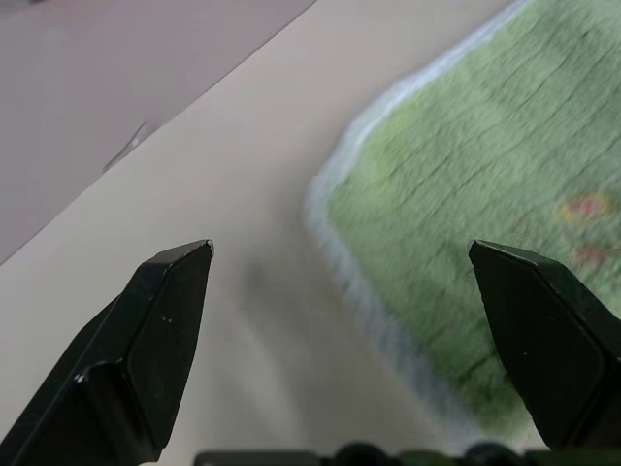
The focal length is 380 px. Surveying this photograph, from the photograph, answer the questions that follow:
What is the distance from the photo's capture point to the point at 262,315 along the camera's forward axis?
13.8 cm

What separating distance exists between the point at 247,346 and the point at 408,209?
2.89 inches

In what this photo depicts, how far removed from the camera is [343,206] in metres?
0.142

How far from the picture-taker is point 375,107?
16.3 centimetres

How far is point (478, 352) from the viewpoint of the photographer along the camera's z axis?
0.103m

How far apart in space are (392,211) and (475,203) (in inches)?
1.08

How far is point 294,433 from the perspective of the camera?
117 mm

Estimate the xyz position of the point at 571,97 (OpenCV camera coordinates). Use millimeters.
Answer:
(95, -50, 137)

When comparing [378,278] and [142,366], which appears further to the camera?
[378,278]

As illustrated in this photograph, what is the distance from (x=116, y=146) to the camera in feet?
0.706

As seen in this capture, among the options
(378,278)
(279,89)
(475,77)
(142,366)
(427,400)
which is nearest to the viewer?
(142,366)

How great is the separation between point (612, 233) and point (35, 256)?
238 mm

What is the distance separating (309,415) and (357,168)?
0.089 m

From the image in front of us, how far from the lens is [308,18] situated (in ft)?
0.724

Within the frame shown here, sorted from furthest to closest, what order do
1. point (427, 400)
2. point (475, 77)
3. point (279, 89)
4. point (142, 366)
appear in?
point (279, 89) → point (475, 77) → point (427, 400) → point (142, 366)

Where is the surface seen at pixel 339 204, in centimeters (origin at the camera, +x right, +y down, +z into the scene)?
(1.1, -1.1, 14.3)

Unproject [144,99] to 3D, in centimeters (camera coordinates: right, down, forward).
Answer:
(-9.9, -8.1, 23.0)

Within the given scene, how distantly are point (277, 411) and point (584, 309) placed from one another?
0.299 ft

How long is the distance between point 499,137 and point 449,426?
3.91 inches

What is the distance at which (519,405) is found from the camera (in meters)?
0.095

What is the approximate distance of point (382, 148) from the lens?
0.490 ft

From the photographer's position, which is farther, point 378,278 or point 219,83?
point 219,83

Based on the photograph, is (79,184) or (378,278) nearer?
(378,278)
